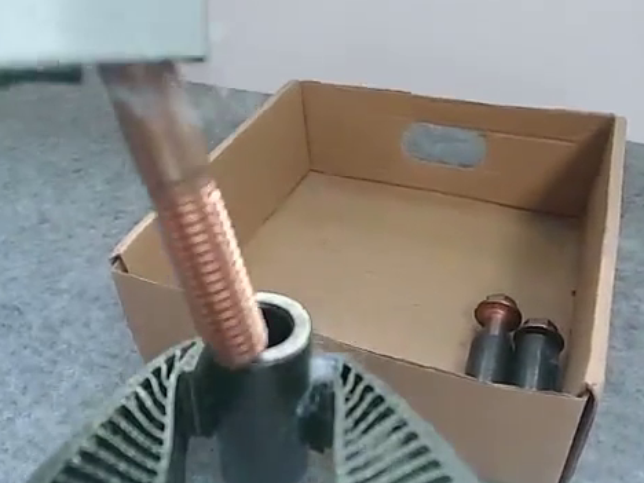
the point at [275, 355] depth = 10.7 centimeters.
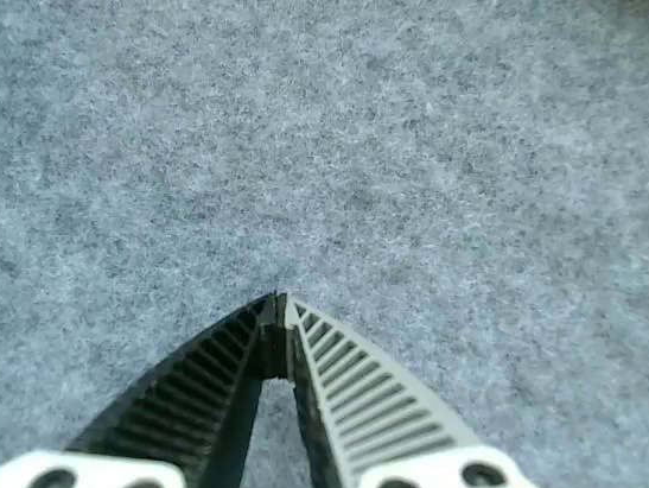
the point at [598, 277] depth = 12.6 centimeters.
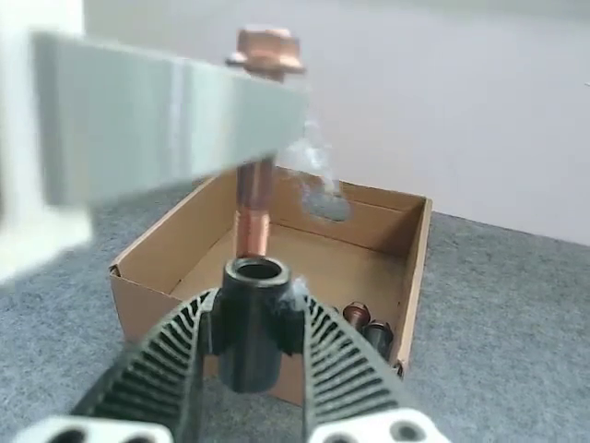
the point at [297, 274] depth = 37.0 centimeters.
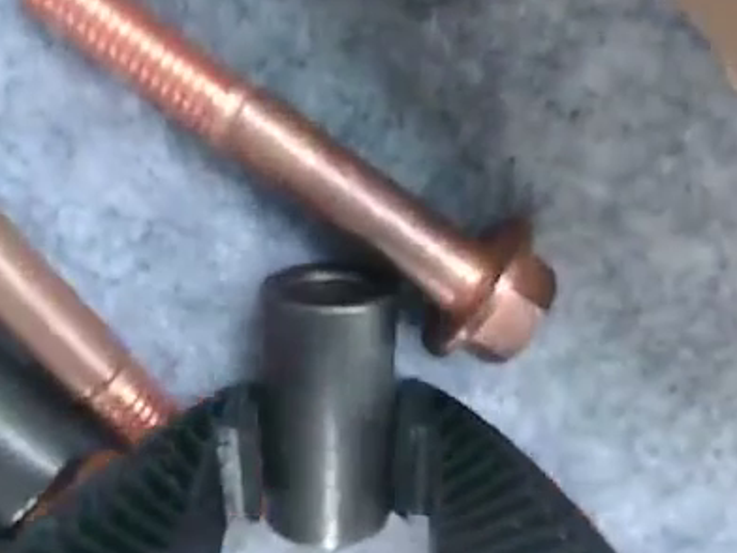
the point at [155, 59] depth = 10.1 centimeters.
